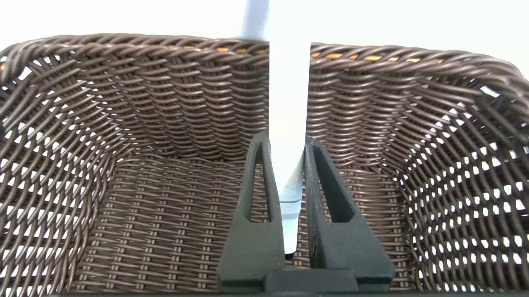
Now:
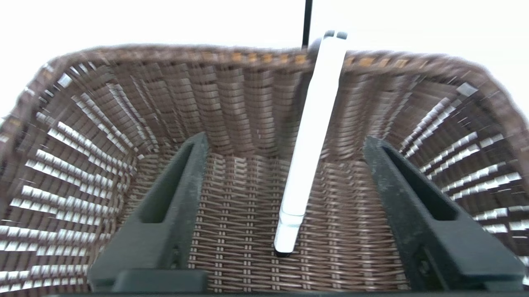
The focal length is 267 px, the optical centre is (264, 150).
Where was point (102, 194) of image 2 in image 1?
[72, 204]
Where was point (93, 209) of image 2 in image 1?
[60, 221]
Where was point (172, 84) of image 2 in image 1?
[151, 81]
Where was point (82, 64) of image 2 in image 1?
[47, 57]
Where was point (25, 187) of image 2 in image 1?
out of view
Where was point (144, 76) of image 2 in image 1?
[118, 72]
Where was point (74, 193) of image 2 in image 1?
[37, 204]
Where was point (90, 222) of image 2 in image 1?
[56, 235]
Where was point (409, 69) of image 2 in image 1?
[420, 70]
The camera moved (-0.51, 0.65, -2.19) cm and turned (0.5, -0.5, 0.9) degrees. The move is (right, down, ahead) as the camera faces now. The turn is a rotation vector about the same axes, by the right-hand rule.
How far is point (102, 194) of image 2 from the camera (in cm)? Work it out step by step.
In image 1: (72, 204)
Lens distortion: small
With the camera's turn undone = (72, 204) rotated by (-0.5, 0.5, -0.9) degrees = (76, 209)
Disparity in x = 76 − 102 = -26 px
Pixels from centre = 76 − 264 = -188 px
Depth = (focal length × move right − pixels from centre × move ahead) / disparity = (267 × (-0.51) − (-188) × (-2.19)) / (-26) = (-136.17 − 411.72) / (-26) = -547.89 / (-26) = 21.1 cm
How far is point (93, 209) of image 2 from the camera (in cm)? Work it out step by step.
In image 1: (60, 221)
Lens distortion: small
With the camera's turn undone = (60, 221) rotated by (-0.5, 0.5, -0.9) degrees = (64, 226)
Disparity in x = 64 − 93 = -29 px
Pixels from centre = 64 − 264 = -200 px
Depth = (focal length × move right − pixels from centre × move ahead) / disparity = (267 × (-0.51) − (-200) × (-2.19)) / (-29) = (-136.17 − 438) / (-29) = -574.17 / (-29) = 19.8 cm
